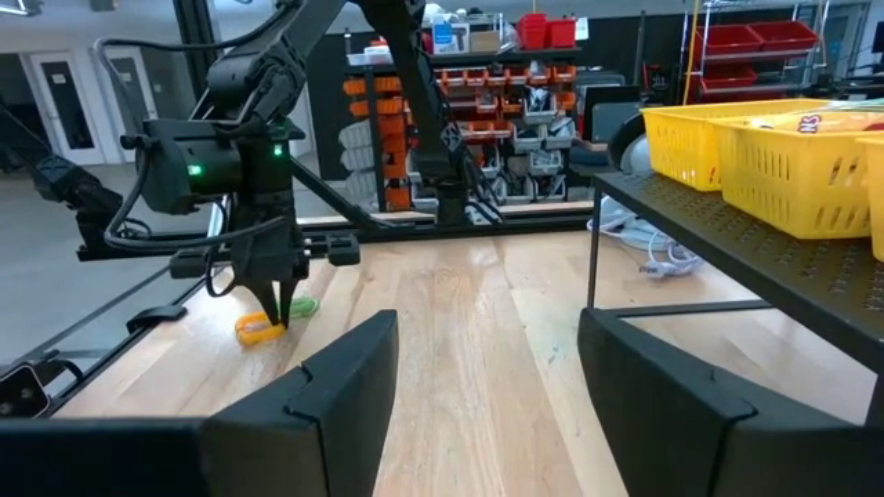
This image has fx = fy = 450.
am i left of the yellow basket at (x=793, y=173) Answer: Yep.
If we only count the gripper's forward direction, how far is the yellow basket at (x=793, y=173) from the fingertips? [m] Tell me briefly. Answer: 0.132 meters along the approach axis.
According to the camera on the gripper, do we move up or down to point at the yellow basket at (x=793, y=173)? Tell me briefly. Answer: Up in the wrist-cam view.
